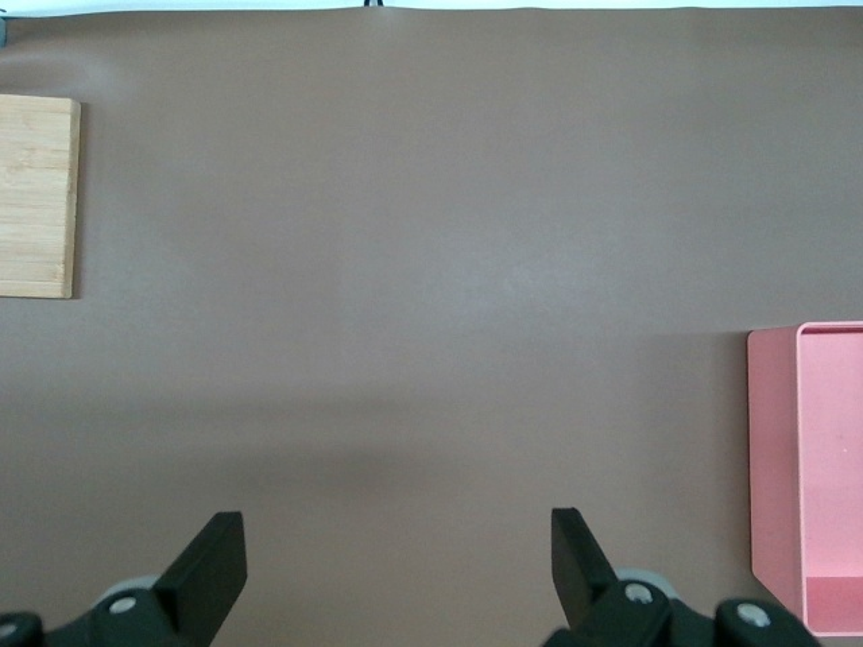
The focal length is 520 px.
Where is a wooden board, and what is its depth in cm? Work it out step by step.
Location: (37, 124)
Endpoints: (39, 97), (39, 297)
Apparent size = 297 - 97 = 200 px
Real size ≈ 23.7 cm
Depth = focal length · real size / apparent size = 520 · 23.7 / 200 = 61.6 cm
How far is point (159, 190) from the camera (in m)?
0.632
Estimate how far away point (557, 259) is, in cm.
63.4
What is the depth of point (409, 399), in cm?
63.1
